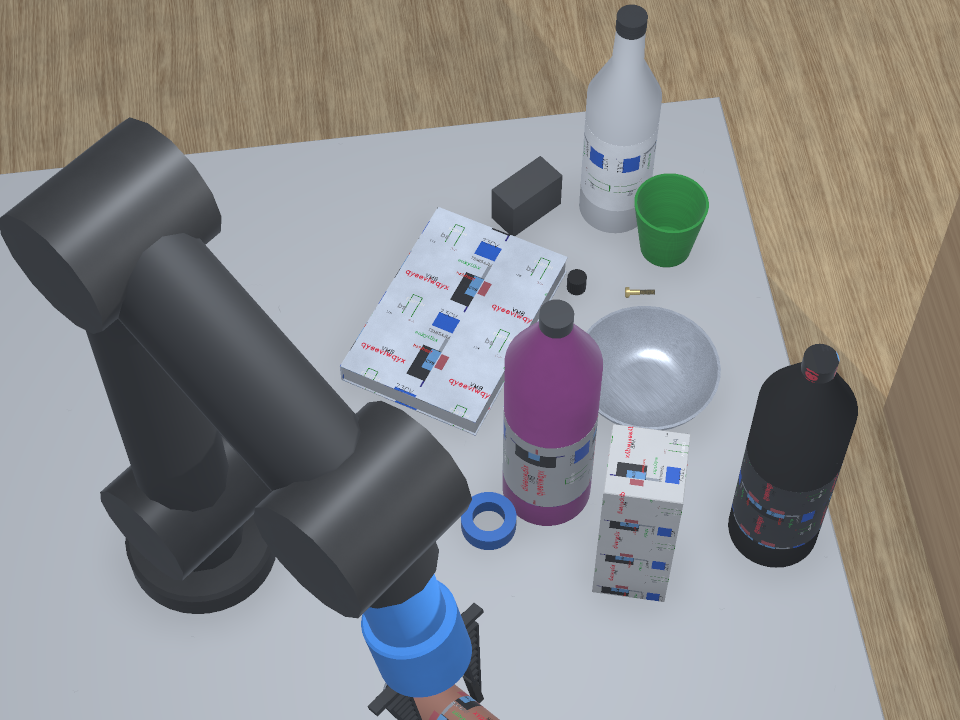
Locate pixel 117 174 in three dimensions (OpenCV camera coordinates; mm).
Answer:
(-259, -132, 1328)

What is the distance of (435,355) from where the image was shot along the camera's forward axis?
6.250ft

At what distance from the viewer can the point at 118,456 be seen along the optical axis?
73.76 inches

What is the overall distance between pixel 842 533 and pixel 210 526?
129.4 centimetres

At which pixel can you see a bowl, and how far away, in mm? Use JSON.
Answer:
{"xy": [654, 367], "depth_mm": 1924}

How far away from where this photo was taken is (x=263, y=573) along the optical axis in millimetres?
1783

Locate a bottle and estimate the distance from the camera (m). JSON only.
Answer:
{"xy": [792, 459], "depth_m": 1.629}

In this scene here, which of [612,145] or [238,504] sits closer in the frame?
[238,504]

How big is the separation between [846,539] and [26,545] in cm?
132.3

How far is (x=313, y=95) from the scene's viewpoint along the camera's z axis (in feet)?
10.36

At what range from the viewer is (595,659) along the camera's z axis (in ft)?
5.76

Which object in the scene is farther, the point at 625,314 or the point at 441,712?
the point at 625,314

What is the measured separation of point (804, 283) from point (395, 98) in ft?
2.49

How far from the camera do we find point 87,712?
172.9 centimetres

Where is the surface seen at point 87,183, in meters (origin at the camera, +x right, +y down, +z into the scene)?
(-0.279, -0.126, 1.324)

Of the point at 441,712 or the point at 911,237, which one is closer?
the point at 441,712

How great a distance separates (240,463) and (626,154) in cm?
52.3

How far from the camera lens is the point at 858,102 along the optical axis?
3146 mm

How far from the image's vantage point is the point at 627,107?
1852mm
